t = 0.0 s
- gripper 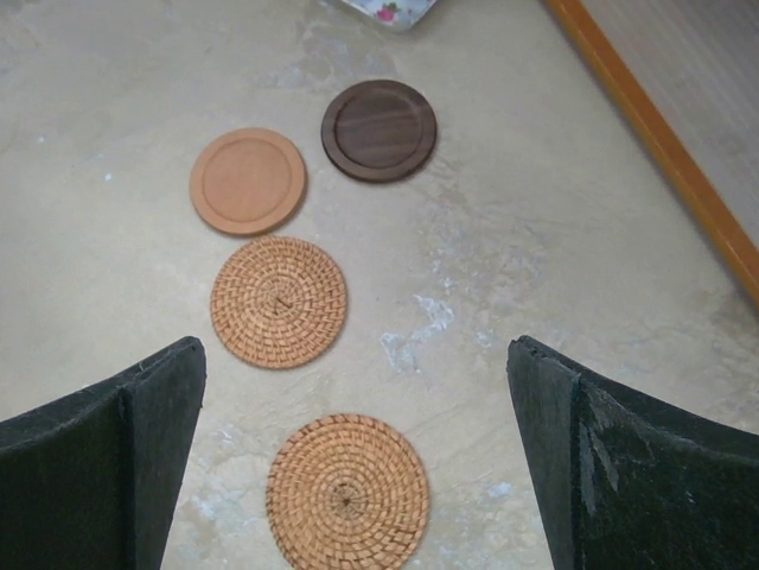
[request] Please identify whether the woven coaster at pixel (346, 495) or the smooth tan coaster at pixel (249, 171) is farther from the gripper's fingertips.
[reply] smooth tan coaster
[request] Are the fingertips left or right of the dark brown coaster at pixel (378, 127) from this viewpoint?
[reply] left
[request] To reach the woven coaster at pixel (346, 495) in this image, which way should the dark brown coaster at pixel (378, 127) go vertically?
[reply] down
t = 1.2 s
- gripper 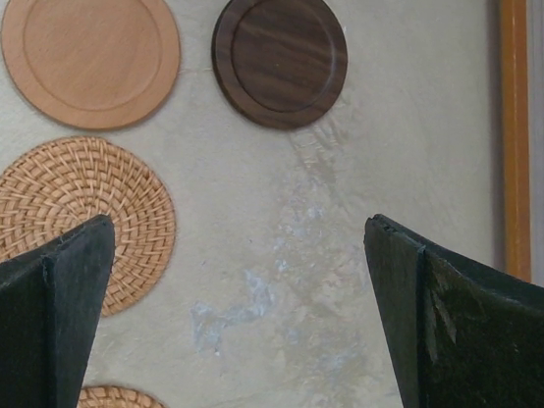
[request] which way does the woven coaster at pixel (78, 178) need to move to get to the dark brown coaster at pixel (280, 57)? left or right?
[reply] right
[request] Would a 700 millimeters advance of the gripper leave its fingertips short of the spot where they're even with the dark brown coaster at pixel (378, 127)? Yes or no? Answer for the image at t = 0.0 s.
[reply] No
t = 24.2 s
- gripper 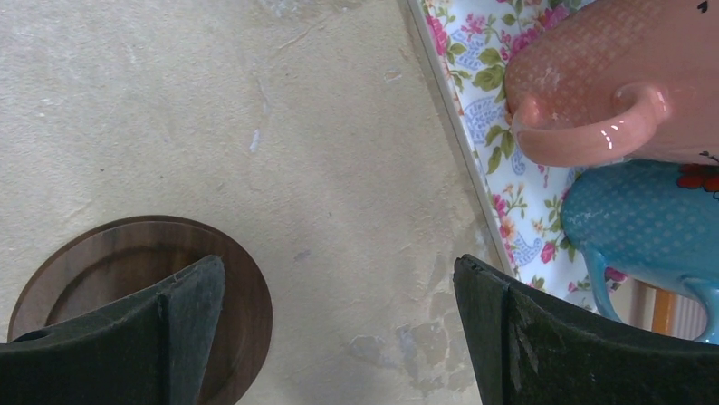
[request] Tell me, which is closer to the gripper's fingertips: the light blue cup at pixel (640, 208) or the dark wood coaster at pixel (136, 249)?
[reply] dark wood coaster
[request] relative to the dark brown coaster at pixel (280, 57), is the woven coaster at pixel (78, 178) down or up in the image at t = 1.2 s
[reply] down
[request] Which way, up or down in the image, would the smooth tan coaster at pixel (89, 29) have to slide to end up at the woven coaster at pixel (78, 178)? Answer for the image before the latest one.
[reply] down
